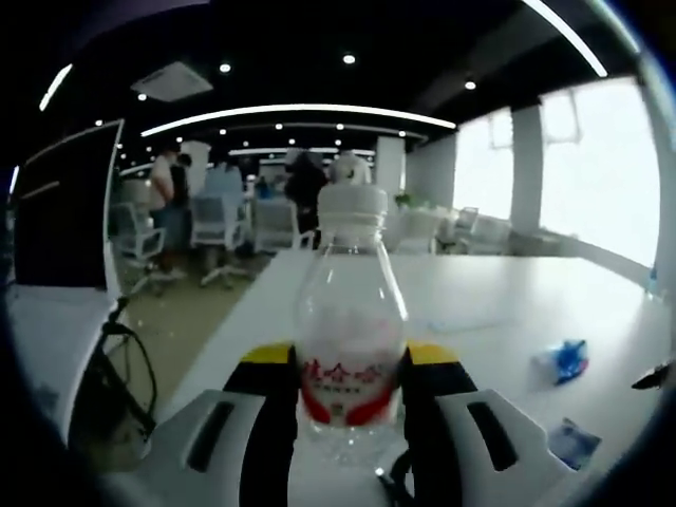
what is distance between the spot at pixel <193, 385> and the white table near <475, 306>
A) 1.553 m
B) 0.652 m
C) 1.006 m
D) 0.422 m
B) 0.652 m
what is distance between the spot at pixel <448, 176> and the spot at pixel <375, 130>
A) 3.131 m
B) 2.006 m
B) 2.006 m
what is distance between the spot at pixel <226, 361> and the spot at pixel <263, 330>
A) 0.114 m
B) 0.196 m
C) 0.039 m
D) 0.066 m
A) 0.114 m
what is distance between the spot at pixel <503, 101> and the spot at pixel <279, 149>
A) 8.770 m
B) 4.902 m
B) 4.902 m
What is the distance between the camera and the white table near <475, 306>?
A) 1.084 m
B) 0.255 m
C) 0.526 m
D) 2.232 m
C) 0.526 m
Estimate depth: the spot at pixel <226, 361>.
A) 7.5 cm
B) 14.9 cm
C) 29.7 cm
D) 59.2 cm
C) 29.7 cm
